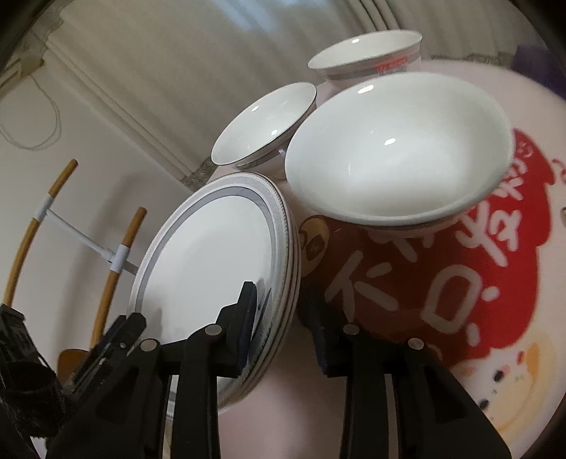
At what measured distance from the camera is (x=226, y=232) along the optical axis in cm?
17.4

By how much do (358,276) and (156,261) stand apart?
194 mm

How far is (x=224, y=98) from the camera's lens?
82.2 centimetres

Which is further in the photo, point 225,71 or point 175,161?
point 175,161

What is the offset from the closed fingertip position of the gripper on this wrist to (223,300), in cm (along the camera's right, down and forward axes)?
(-3.9, 1.2, 1.6)

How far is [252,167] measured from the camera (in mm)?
159

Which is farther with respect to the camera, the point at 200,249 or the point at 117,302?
the point at 117,302

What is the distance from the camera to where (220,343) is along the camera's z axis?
72 millimetres

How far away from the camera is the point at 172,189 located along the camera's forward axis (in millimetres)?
1307

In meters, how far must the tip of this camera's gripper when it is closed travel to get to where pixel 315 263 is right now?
0.028

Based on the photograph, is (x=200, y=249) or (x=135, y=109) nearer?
(x=200, y=249)

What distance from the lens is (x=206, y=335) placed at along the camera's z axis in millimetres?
72

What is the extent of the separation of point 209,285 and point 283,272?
89 mm

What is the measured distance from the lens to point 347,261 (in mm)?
120

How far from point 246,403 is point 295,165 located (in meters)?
0.139

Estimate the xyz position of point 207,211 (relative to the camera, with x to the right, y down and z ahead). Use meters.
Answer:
(-0.064, -0.019, 0.191)

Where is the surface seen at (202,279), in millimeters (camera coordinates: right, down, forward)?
(-63, 39, 171)

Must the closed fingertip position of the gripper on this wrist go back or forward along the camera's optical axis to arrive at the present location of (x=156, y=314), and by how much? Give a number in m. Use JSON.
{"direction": "forward", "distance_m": 0.041}

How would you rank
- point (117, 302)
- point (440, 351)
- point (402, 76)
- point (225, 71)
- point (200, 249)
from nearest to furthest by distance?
point (440, 351) → point (402, 76) → point (200, 249) → point (225, 71) → point (117, 302)

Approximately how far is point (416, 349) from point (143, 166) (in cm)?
146.5

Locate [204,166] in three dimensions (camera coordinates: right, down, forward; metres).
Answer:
(-0.415, -0.376, 1.145)

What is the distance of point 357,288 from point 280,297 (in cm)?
4.4

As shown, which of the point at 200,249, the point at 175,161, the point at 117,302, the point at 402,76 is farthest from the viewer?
the point at 175,161

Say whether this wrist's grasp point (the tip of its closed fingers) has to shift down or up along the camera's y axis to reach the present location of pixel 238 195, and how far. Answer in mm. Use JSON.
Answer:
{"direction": "up", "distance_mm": 65}

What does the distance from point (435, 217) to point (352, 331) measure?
0.170ft

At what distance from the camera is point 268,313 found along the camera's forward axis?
0.093m

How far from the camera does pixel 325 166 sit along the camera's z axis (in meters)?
0.114
